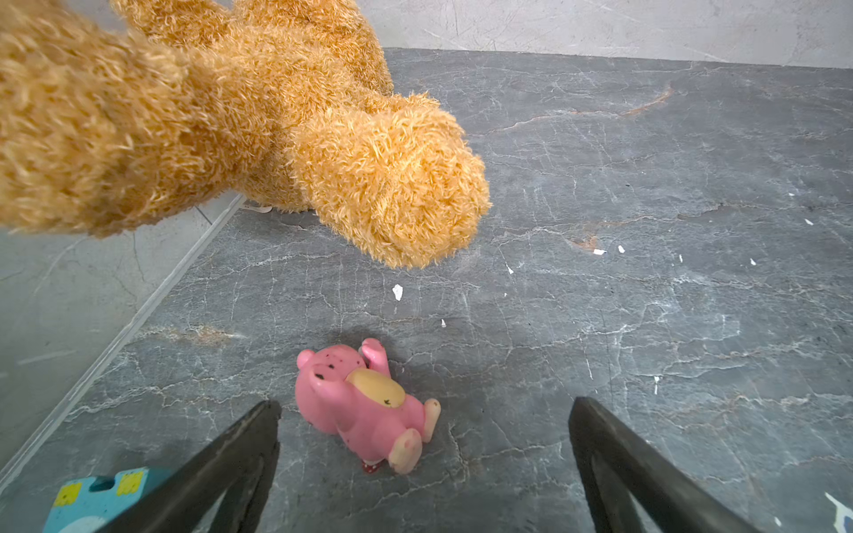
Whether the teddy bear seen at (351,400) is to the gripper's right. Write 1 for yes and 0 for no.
0
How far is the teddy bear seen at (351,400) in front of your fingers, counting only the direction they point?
Approx. 1.7 cm.
